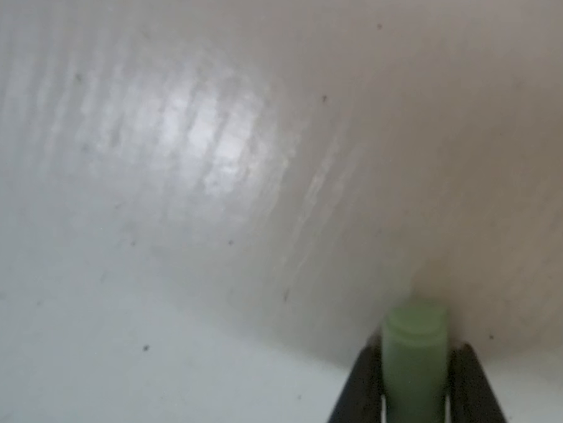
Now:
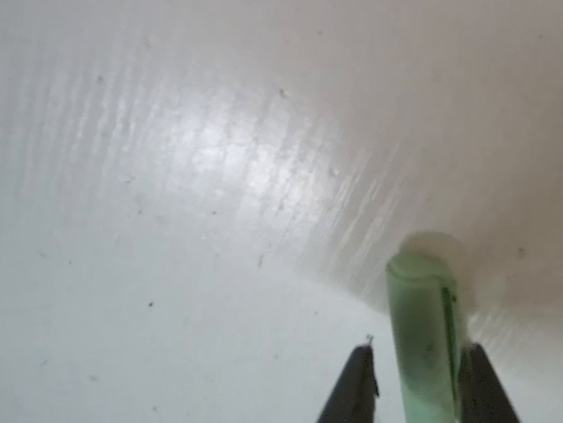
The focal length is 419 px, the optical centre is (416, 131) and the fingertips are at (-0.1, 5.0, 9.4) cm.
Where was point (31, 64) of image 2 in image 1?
out of view
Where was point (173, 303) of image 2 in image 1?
[175, 346]
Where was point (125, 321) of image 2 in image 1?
[115, 369]
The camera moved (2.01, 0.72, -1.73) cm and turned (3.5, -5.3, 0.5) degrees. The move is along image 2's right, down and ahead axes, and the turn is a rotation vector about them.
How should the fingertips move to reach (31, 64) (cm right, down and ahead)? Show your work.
Same point in image 1: out of view, so can't triangulate
Depth by eye ≈ 8.9 cm
Right of the camera = (x - centre x) · depth / focal length = (31 - 416) · 8.9 / 419 = -8.2 cm
Down from the camera = (y - centre y) · depth / focal length = (64 - 131) · 8.9 / 419 = -1.4 cm
Offset = (right, down, depth) - fingertips = (-8.2, -1.4, 8.9) - (-0.1, 5.0, 9.4) = (-8.1, -6.4, -0.5) cm
Between the fingers? no
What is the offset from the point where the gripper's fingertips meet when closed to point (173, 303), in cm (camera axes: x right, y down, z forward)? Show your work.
Same point in image 1: (175, 346)
Lens distortion: small
Without the rotation = (175, 346) rotated by (-3.5, 5.3, -0.5) degrees = (219, 370)
Parallax in y = 370 - 303 = 67 px
Pixels from centre = 370 - 131 = 239 px
Depth = (focal length · move down - pixels from centre · move ahead) / parallax = (419 · 0.72 - 239 · (-1.73)) / 67 = (301.68 - (-413.47)) / 67 = 715.15 / 67 = 10.7 cm
Right of the camera ≈ -6.2 cm
Down from the camera ≈ 4.1 cm
Offset = (right, down, depth) - fingertips = (-6.2, 4.1, 10.7) - (-0.1, 5.0, 9.4) = (-6.1, -0.9, 1.3) cm
Between the fingers? no
